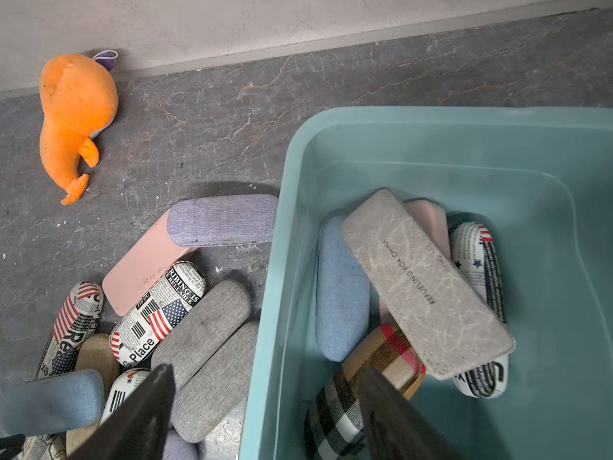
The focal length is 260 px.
Along the viewing direction, how far away is point (x=414, y=242) in millimetres? Answer in JSON.
Answer: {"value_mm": 257}
Would you say point (x=151, y=377) is behind point (x=385, y=27), depth-wise, from the camera's view? Answer in JSON.
Answer: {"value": false}
So how far is point (x=243, y=208) from point (x=414, y=242) in millimetres? Answer in JSON.
Answer: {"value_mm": 203}
Which sits in front relative to the camera, point (x=546, y=329) or point (x=243, y=208)? Answer in JSON.
Answer: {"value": "point (x=546, y=329)"}
From where this photo was taken, how far away is point (x=172, y=140) in millimetres? Answer in JSON.
Answer: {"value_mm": 413}
